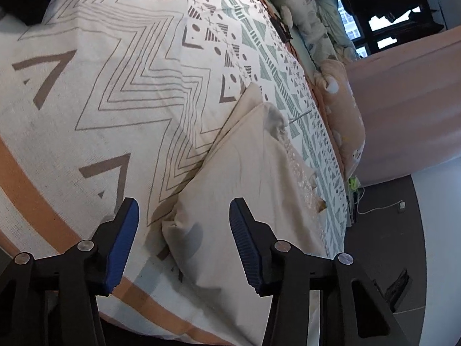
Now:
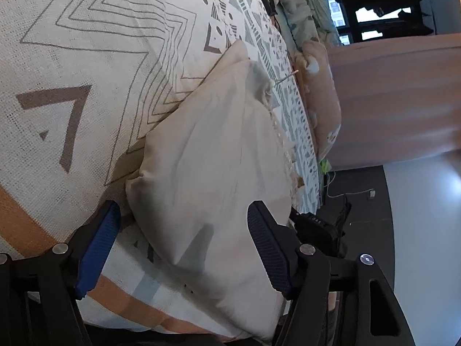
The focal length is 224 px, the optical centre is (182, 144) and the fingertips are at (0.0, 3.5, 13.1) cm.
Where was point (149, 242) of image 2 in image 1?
[179, 268]
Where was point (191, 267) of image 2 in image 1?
[211, 288]
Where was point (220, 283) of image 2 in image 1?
[235, 301]
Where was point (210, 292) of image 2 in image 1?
[227, 309]
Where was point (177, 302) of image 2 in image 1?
[201, 316]
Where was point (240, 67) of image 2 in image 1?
[254, 113]
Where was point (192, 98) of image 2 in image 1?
[212, 151]
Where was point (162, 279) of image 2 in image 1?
[188, 297]
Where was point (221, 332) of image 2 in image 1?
out of view
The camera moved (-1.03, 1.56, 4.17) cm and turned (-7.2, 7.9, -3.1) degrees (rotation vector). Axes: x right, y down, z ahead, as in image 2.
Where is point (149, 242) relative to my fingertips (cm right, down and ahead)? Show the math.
Match in image 1: (179, 268)
Lens distortion: too large to triangulate
Estimated depth ≈ 12.3 cm
Right of the camera ≈ -2.0 cm
Down from the camera ≈ 5.8 cm
From the fingertips = (right, down, depth) - fingertips = (-2.0, 5.8, 12.3) - (0.0, 3.5, 13.1) = (-2.0, 2.3, -0.8) cm
Between the fingers? no
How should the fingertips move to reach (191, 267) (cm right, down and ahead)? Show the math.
Match in image 1: (211, 288)
Lens distortion: too large to triangulate
Estimated depth ≈ 13.1 cm
Right of the camera ≈ 0.6 cm
Down from the camera ≈ 8.0 cm
From the fingertips = (right, down, depth) - fingertips = (0.6, 8.0, 13.1) - (0.0, 3.5, 13.1) = (0.6, 4.5, 0.0) cm
Between the fingers? no
